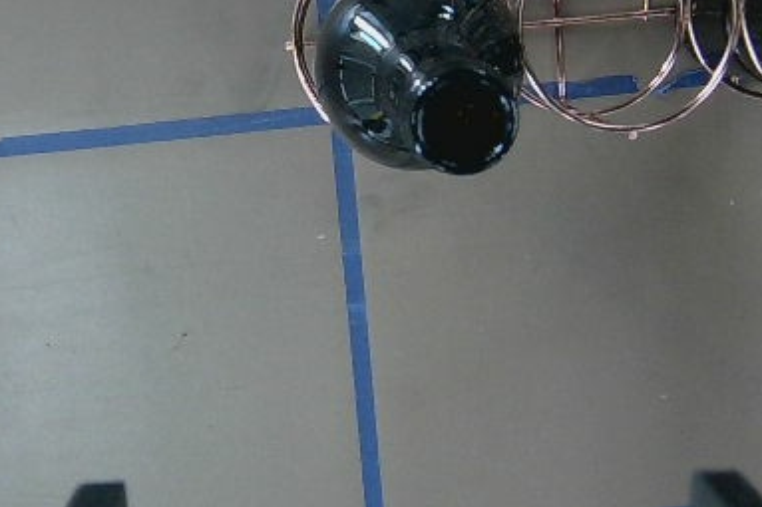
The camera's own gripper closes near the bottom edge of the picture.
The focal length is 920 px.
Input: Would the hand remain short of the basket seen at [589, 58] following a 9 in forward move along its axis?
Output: yes
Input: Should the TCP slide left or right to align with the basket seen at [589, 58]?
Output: right
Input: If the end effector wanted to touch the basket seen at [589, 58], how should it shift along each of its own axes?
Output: 4.6 in to the right, 3.1 in up, 12.3 in forward
